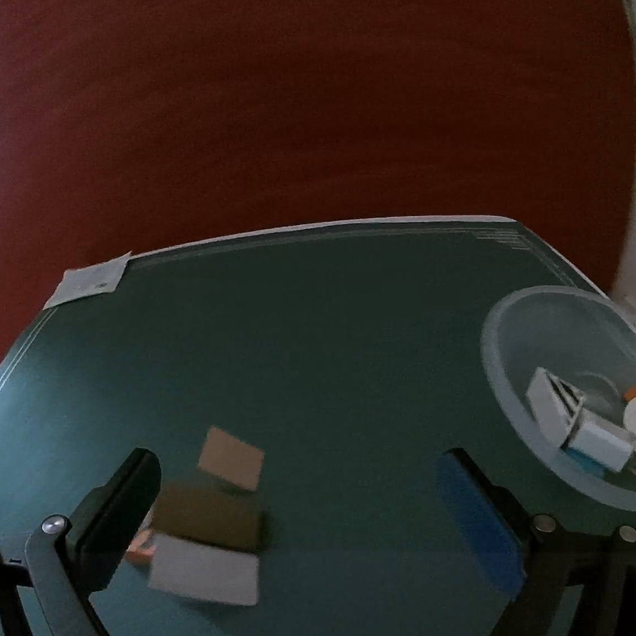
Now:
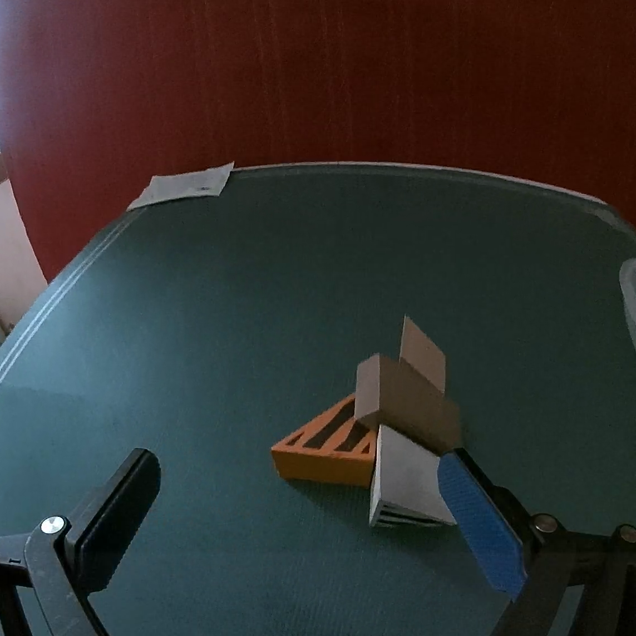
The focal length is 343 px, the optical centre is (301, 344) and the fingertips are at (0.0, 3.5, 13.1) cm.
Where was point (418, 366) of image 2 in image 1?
[219, 472]
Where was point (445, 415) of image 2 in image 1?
[236, 515]
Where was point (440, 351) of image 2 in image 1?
[255, 449]
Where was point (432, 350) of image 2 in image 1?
[243, 451]
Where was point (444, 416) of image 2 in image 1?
[234, 516]
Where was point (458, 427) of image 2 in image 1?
[253, 522]
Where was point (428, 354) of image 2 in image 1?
[235, 456]
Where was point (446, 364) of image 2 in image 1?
[264, 460]
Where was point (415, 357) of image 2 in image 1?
[217, 464]
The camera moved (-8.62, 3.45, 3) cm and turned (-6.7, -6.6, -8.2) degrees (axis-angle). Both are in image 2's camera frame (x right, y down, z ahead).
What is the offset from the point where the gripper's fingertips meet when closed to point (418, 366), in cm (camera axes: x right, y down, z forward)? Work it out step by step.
Match in image 1: (219, 472)
Lens distortion: small
Without the rotation = (219, 472) rotated by (6.7, 6.6, 8.2) degrees = (248, 416)
Disparity in x = 248 − 418 = -170 px
Pixels from centre = 248 − 301 = -53 px
Depth = (focal length × move right − pixels from centre × move ahead) ÷ disparity = (343 × (-8.62) − (-53) × 3) ÷ (-170) = (-2956.66 − (-159)) ÷ (-170) = -2797.66 ÷ (-170) = 16.5 cm
Right of the camera ≈ 5.9 cm
Down from the camera ≈ 1.1 cm
Offset = (right, down, depth) − fingertips = (5.9, 1.1, 16.5) − (0.0, 3.5, 13.1) = (5.9, -2.4, 3.4) cm
Would closing now pinch that exact spot? no
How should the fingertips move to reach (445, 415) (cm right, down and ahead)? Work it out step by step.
Match in image 1: (236, 515)
Lens distortion: too large to triangulate
Depth ≈ 13.8 cm
Right of the camera ≈ 6.3 cm
Down from the camera ≈ 3.1 cm
Offset = (right, down, depth) − fingertips = (6.3, 3.1, 13.8) − (0.0, 3.5, 13.1) = (6.3, -0.4, 0.7) cm
Would closing now pinch that exact spot? no
